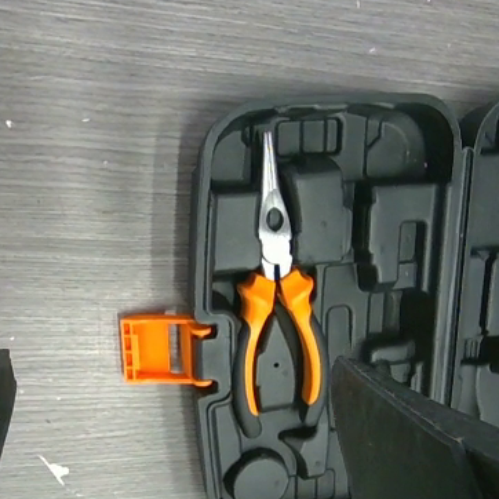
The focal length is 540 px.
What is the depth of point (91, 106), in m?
0.264
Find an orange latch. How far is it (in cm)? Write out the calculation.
Pixel: (153, 360)
Opposite edges: (165, 383), (167, 315)
Size in pixels = sqrt((167 - 165)^2 + (383 - 315)^2) = 68 px
Real size ≈ 3.8 cm
Distance from the camera = focal length * real size / size in pixels = 540 * 3.8 / 68 = 30.2 cm
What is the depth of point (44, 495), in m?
0.307
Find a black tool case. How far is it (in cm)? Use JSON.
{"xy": [456, 244], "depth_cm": 29.5}
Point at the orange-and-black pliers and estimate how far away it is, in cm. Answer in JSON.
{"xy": [281, 281], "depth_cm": 28.3}
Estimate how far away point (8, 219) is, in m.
0.267
